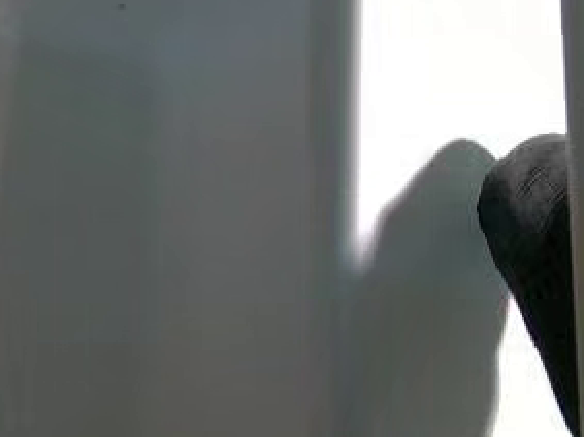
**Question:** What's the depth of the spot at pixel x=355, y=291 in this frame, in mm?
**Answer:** 100 millimetres.

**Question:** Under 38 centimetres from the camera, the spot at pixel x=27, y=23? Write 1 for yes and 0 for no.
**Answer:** 1

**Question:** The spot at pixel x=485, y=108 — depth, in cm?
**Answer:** 11.2 centimetres.

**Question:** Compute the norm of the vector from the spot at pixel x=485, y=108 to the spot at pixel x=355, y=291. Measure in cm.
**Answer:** 3.2 centimetres.

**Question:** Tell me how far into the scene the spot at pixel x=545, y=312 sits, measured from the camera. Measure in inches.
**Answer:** 3.4 inches.

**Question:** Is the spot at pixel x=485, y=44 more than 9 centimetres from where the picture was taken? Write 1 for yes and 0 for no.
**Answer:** 1

